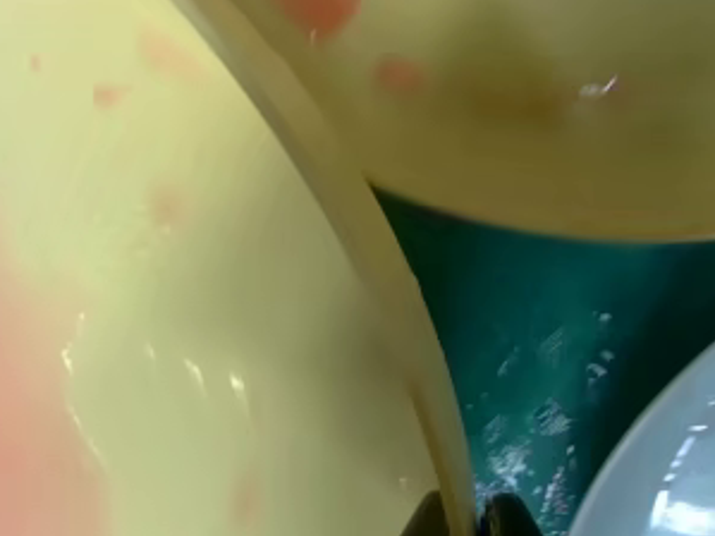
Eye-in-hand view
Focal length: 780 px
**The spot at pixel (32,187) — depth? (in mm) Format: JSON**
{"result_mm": 123}

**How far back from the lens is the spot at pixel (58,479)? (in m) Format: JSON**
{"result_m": 0.137}

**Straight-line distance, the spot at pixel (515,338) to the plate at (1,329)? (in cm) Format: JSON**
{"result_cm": 8.6}

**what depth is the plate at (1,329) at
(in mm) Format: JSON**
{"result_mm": 136}

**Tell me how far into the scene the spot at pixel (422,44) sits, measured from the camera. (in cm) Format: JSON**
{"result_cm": 12.8}

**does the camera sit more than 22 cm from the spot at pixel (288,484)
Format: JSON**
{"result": false}

